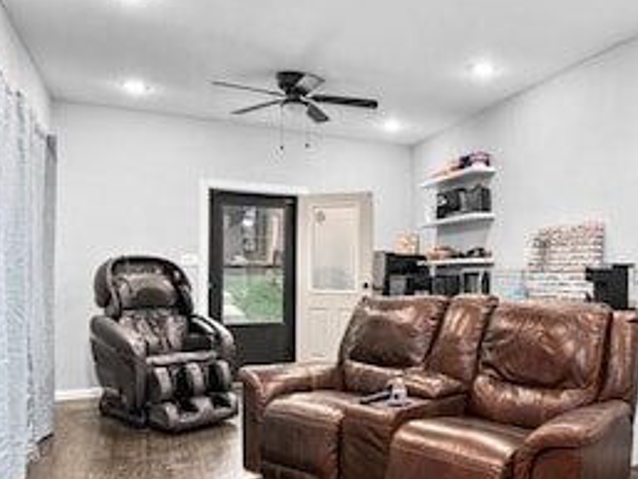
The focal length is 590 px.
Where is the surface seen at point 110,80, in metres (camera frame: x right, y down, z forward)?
(-1.57, -1.27, 5.50)

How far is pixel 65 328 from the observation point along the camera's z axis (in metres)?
6.05

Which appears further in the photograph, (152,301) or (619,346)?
(152,301)

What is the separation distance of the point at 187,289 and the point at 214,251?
3.50 ft

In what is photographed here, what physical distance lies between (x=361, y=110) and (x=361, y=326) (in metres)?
2.85

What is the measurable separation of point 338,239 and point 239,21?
300cm

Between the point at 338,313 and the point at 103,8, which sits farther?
the point at 338,313

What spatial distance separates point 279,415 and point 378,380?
0.56 m

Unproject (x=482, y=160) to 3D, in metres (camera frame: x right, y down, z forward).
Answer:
(1.53, -0.72, 5.19)

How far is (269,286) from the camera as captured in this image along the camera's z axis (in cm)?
676

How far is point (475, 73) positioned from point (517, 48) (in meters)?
0.56

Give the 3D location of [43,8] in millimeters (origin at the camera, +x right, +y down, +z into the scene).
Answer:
(-1537, -1360, 4156)

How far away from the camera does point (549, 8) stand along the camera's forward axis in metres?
3.40

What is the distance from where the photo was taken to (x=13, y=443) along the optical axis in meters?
3.47

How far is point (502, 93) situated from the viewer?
4960mm

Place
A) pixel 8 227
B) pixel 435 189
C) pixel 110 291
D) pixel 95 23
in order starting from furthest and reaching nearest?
pixel 435 189
pixel 110 291
pixel 95 23
pixel 8 227

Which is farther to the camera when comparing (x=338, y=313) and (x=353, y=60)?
(x=338, y=313)

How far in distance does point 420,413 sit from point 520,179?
9.19 feet

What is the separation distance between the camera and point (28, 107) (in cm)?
408

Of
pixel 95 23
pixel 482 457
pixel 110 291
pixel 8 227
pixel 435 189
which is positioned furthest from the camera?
pixel 435 189

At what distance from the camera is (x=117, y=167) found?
20.6ft

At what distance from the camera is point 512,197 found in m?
4.88

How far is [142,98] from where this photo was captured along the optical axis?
595cm
